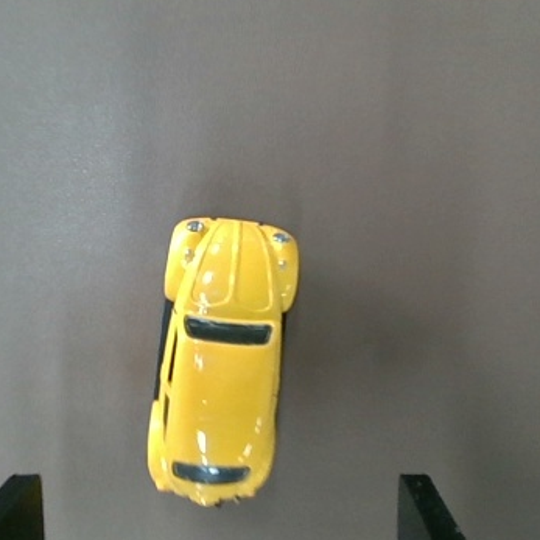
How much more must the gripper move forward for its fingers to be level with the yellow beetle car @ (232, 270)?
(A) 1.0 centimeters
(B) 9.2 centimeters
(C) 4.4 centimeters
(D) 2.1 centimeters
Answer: C
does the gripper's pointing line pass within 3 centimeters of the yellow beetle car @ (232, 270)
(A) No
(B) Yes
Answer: A
